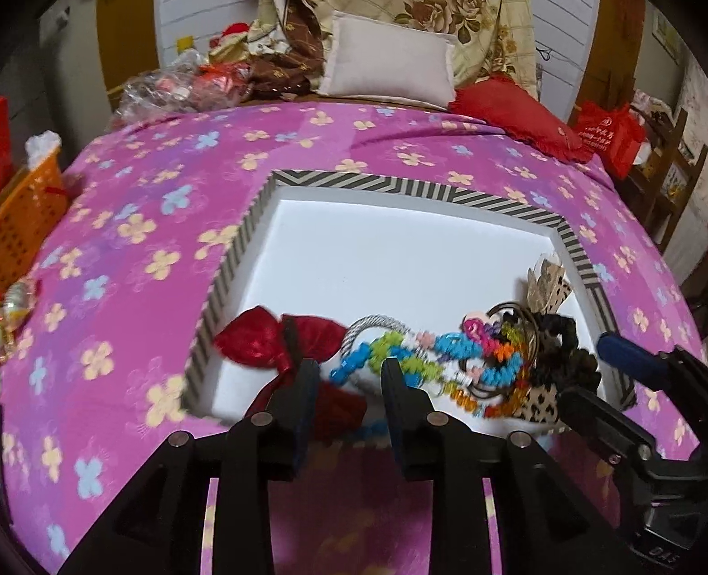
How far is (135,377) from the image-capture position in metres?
0.151

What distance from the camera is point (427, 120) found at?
420mm

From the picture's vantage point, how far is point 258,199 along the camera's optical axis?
21.5 cm

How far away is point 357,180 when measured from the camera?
25.1cm

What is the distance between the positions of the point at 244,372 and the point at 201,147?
0.387m

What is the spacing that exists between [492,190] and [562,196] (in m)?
0.176

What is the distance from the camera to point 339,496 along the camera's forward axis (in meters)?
0.124

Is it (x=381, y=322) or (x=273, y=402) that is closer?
(x=273, y=402)

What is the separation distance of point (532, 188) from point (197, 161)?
0.510 meters

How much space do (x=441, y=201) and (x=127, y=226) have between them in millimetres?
342

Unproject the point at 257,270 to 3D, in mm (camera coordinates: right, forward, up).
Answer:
(-77, 212, 14)

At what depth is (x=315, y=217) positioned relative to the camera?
0.836ft

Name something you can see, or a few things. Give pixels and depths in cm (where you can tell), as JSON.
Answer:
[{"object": "red cushion", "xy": [518, 112], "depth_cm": 51.0}, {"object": "colourful bead-flower necklace", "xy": [423, 353]}, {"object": "red bag", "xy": [609, 136]}, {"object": "red bow", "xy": [270, 342], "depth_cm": 15.3}, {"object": "black scrunchie", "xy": [564, 348], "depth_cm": 14.8}, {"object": "grey cord ring", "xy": [374, 321]}]

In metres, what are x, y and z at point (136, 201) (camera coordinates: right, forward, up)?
(-0.290, 0.275, 0.118)

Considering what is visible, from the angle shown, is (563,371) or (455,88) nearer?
(563,371)

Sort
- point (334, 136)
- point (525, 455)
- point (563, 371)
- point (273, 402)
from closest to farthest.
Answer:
point (525, 455) → point (273, 402) → point (563, 371) → point (334, 136)

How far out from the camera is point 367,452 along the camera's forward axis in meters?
0.141

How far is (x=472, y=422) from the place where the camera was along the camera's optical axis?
153mm
